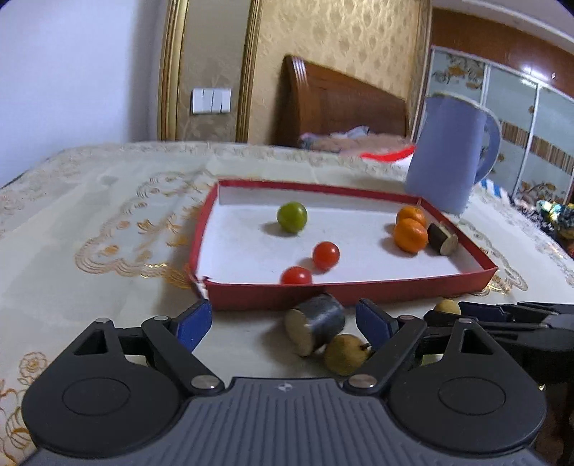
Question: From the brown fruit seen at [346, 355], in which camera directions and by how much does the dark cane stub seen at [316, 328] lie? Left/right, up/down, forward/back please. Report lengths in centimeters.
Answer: left: 1.9, up: 1.7, forward: 0.7

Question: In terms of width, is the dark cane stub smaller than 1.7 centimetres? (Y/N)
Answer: N

